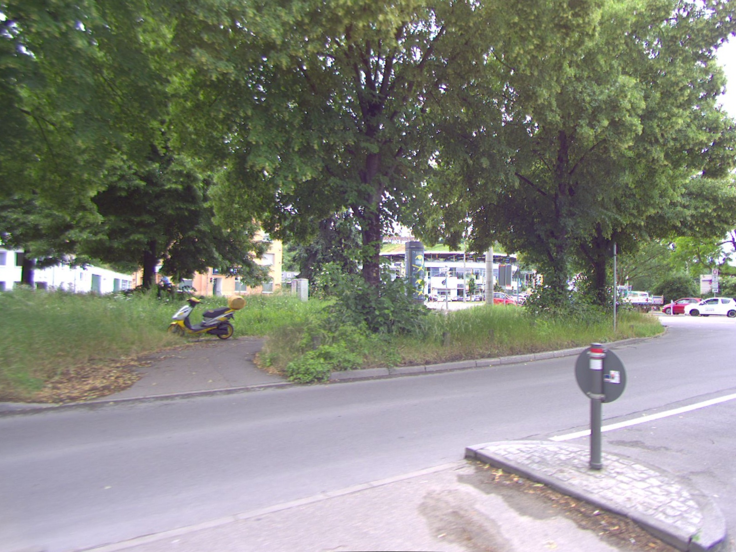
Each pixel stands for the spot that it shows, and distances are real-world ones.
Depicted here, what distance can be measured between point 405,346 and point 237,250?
13.9 metres

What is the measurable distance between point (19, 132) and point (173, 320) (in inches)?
216

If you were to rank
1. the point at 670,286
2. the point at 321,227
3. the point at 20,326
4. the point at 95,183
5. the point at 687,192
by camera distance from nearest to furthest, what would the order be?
the point at 20,326 → the point at 95,183 → the point at 687,192 → the point at 321,227 → the point at 670,286

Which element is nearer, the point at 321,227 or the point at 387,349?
the point at 387,349

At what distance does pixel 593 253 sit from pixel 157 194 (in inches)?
803

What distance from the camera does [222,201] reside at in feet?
44.9

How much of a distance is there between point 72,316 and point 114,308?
9.63ft

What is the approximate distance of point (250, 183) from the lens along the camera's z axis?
1242cm

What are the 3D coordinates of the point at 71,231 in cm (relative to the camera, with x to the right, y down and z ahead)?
(-1031, -148, 1634)

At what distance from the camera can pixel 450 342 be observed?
996 cm

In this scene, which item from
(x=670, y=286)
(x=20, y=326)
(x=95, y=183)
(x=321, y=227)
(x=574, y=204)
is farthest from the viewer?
(x=670, y=286)

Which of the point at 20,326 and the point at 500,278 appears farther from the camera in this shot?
the point at 500,278

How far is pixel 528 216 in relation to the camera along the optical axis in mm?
16321

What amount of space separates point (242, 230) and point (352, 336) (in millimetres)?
15212

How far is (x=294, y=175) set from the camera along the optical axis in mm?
8639

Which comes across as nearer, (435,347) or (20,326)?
(20,326)

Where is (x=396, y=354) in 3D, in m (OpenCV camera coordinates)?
(0.58, 1.50, 8.95)

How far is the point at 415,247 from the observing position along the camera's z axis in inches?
1319

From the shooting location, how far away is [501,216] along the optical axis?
53.6ft

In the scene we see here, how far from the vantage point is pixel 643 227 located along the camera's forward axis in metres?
23.4

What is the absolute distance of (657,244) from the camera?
1961 inches

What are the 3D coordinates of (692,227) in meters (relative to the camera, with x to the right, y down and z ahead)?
(14.62, -2.07, 19.63)

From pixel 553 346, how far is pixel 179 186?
14324mm
